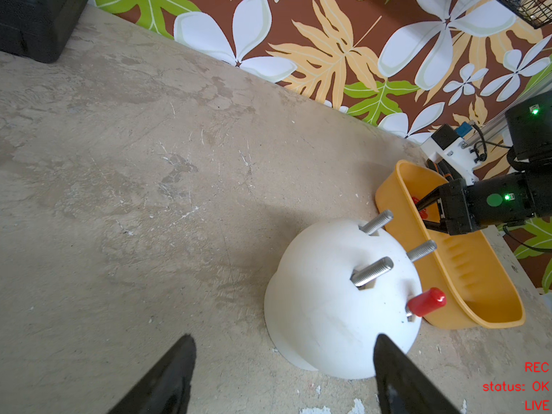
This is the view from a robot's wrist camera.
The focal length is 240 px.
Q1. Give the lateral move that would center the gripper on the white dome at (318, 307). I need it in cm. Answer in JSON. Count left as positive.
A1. {"left_cm": -2.0}

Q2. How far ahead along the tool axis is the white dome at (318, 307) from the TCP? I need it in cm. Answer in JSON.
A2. {"answer_cm": 5.2}

